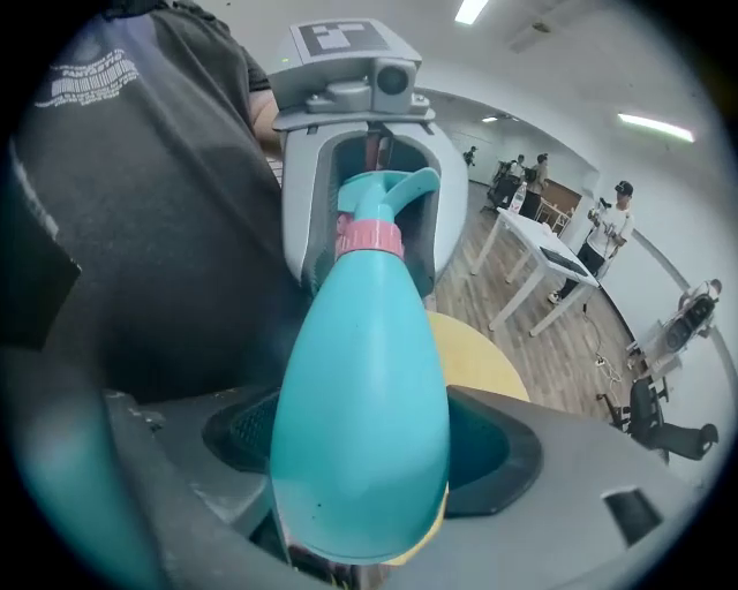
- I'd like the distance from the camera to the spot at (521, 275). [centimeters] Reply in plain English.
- In this image, the depth of the spot at (521, 275) is roughly 192.4 centimeters.
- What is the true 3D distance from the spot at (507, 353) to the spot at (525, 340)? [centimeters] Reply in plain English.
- Measured point to point, the spot at (507, 353) and the spot at (525, 340) are 30.3 centimeters apart.
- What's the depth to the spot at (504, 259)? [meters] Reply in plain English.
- The spot at (504, 259) is at a depth of 2.140 meters.
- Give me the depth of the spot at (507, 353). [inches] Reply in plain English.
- The estimated depth of the spot at (507, 353) from the camera is 47.7 inches.
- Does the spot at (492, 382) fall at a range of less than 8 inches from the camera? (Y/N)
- N.
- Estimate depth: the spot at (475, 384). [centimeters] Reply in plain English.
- The camera is separated from the spot at (475, 384) by 37.4 centimeters.
